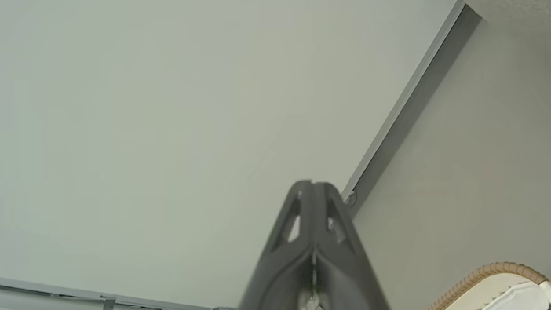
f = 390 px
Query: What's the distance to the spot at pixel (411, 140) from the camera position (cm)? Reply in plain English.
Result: The distance from the camera to the spot at pixel (411, 140) is 79.3 cm.
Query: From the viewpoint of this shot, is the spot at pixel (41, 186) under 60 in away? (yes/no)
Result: Yes.
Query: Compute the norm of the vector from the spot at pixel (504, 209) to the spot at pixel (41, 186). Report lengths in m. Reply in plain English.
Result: In the real scene, the spot at pixel (504, 209) and the spot at pixel (41, 186) are separated by 0.803 m, point to point.
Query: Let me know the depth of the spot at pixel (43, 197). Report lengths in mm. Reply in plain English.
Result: Measured from the camera, the spot at pixel (43, 197) is 756 mm away.
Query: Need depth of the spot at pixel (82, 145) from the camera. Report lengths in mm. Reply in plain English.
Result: The range from the camera to the spot at pixel (82, 145) is 713 mm.
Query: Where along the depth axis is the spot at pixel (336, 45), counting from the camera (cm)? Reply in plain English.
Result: From the lens, the spot at pixel (336, 45) is about 67.5 cm away.
